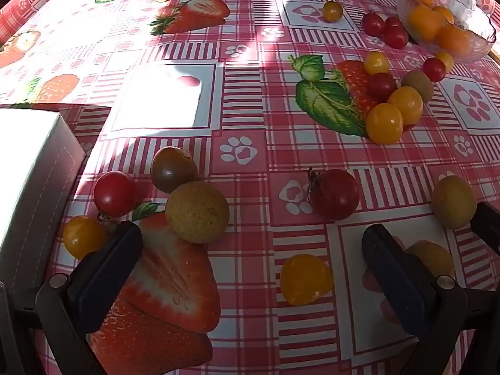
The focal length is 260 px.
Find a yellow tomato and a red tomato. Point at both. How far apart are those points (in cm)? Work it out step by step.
Yellow tomato: at (306, 279), depth ≈ 8.8 cm
Red tomato: at (334, 193), depth ≈ 10.6 cm
Difference in the image plane ≈ 3.3 cm
Depth difference = 10.6 − 8.8 = 1.8 cm
Distance = √(difference in the image plane² + depth difference²) = √(3.3² + 1.8²) = 3.8 cm
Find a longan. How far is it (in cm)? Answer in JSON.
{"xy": [197, 212], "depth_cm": 9.9}
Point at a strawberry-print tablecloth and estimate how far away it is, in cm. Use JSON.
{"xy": [248, 96], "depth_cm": 16.5}
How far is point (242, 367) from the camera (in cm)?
7.9
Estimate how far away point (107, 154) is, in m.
0.138
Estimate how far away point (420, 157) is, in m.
0.138
